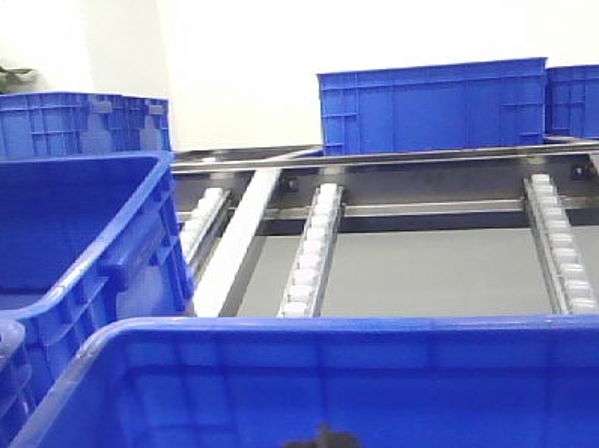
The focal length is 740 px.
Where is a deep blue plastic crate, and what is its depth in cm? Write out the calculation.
Location: (474, 104)
Edges: (323, 114), (544, 100)
Size in pixels = sqrt((544 - 323)^2 + (114 - 100)^2) = 221 px
Actual size: about 42.4 cm
Depth = focal length * actual size / size in pixels = 740 * 42.4 / 221 = 142.0 cm
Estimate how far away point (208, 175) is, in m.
1.15
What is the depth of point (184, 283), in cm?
79.7
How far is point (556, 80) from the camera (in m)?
1.73
